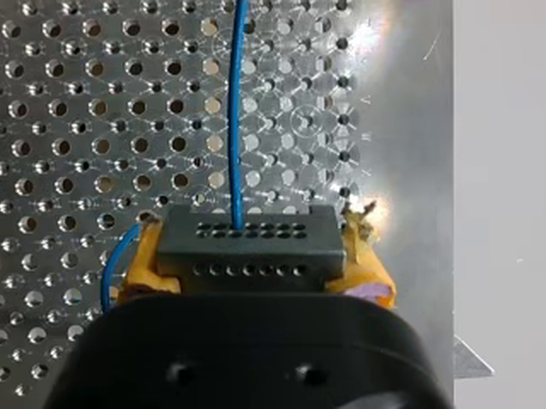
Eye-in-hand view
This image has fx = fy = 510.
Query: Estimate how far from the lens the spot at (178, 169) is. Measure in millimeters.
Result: Approximately 281 millimeters.
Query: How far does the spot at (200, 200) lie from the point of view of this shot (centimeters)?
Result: Its depth is about 28.8 centimeters.
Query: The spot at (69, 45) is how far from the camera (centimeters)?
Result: That's 26.7 centimeters.
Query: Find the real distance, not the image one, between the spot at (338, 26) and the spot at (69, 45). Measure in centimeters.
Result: Around 14.7 centimeters, point to point.
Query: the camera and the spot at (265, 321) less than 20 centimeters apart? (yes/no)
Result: yes
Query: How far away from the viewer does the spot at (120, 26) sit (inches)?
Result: I'd estimate 10.6 inches.
